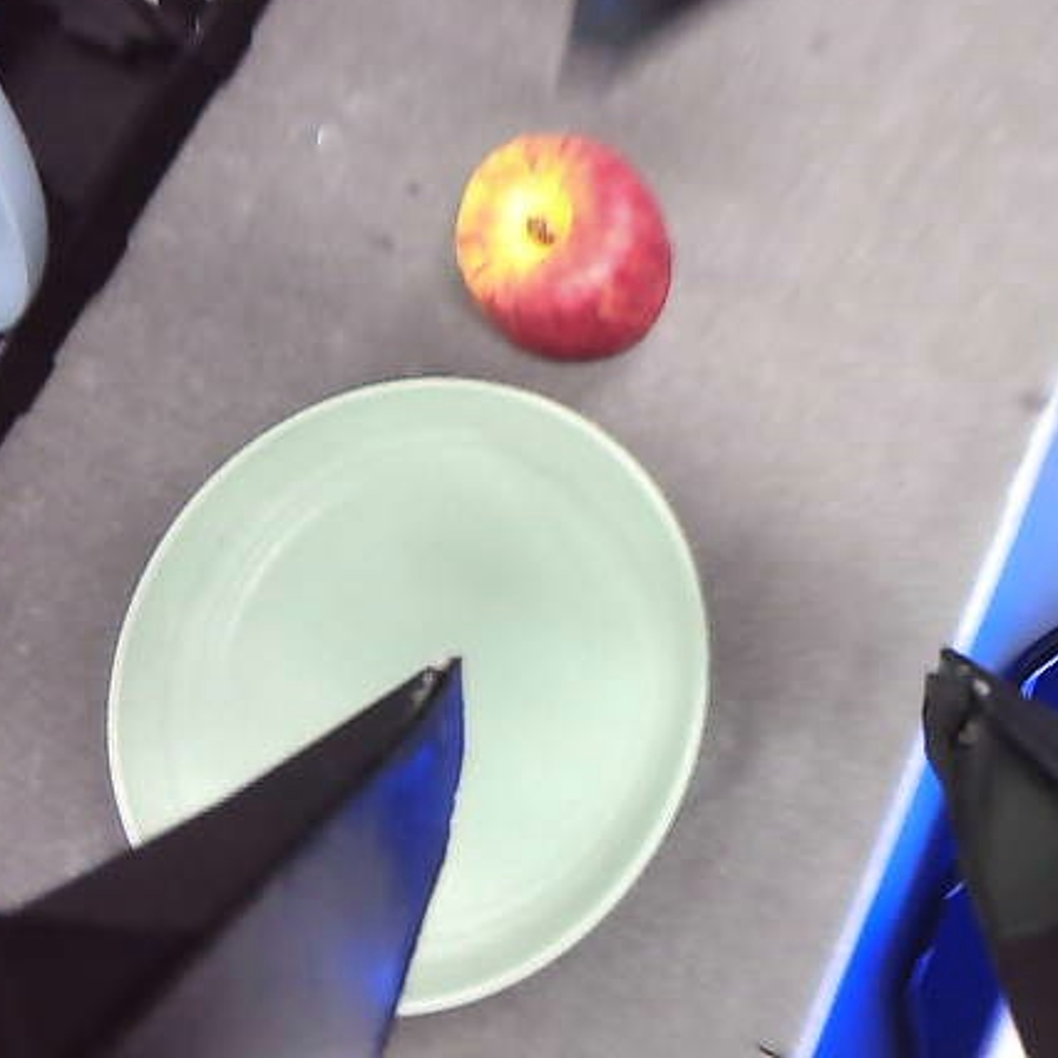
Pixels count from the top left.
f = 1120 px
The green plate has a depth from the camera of 0.40 meters.
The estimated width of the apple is 0.07 meters.
